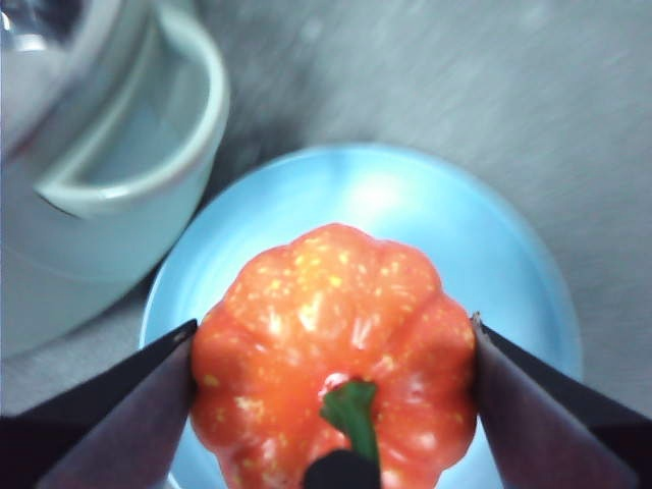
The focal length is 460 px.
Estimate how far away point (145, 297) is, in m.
0.247
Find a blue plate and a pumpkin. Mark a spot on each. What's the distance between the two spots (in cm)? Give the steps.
Blue plate: at (428, 214), depth ~ 25.2 cm
Pumpkin: at (335, 351), depth ~ 10.2 cm
Difference in the image plane ~ 6.5 cm
Depth difference = 25.2 - 10.2 = 15.0 cm
Straight-line distance = sqrt(difference in the image plane**2 + depth difference**2) = sqrt(6.5**2 + 15.0**2) = 16.3 cm
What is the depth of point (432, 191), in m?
0.247
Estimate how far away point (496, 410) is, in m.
0.109
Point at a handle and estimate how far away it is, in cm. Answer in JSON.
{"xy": [133, 143], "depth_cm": 15.3}
